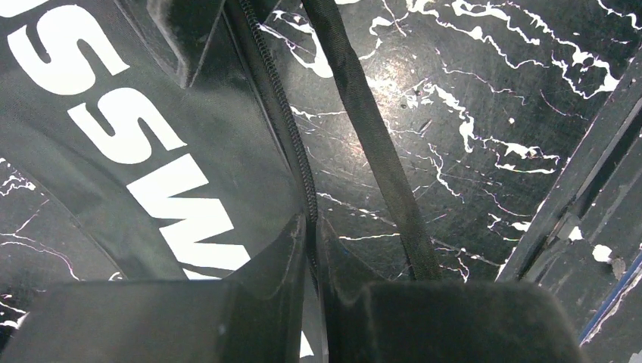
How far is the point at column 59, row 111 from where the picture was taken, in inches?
Around 6.6 inches
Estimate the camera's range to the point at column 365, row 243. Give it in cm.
Around 22.6 centimeters
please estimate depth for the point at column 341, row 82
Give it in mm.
Around 195 millimeters
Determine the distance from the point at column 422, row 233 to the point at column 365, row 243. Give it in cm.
Around 4.1 centimeters
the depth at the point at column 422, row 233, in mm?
Around 227 millimeters
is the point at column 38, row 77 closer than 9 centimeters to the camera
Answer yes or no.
No
